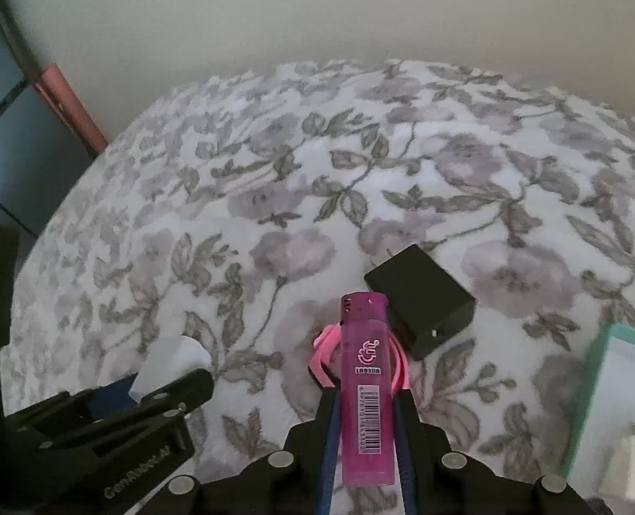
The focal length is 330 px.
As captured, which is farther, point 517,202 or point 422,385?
point 517,202

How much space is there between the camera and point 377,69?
1.264ft

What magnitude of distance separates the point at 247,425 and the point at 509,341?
0.165 m

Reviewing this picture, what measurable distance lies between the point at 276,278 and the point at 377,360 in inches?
5.30

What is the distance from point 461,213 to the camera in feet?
0.709

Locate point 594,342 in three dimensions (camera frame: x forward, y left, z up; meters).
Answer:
(0.133, -0.156, -0.042)

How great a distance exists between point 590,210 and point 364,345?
0.210 meters

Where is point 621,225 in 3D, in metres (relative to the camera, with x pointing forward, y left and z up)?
(0.168, -0.223, 0.037)

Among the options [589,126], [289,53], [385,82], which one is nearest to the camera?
[589,126]

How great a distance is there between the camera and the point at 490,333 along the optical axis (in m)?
0.166

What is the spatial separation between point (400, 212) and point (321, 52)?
39.0 cm

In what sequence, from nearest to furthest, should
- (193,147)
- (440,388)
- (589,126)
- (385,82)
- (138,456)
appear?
(138,456) → (440,388) → (589,126) → (385,82) → (193,147)

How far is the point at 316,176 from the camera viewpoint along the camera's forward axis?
0.933 feet

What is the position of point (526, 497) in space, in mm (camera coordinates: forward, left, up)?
(47, -45, -52)

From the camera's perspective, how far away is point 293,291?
22.4 cm

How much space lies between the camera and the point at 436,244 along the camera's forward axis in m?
0.210

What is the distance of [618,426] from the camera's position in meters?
0.104

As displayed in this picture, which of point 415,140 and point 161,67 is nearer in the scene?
point 415,140

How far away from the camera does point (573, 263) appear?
0.554 ft

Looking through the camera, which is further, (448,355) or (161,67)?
(161,67)

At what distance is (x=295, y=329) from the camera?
8.17 inches

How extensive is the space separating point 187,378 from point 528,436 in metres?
0.183

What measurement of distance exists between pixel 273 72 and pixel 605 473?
62.4 centimetres
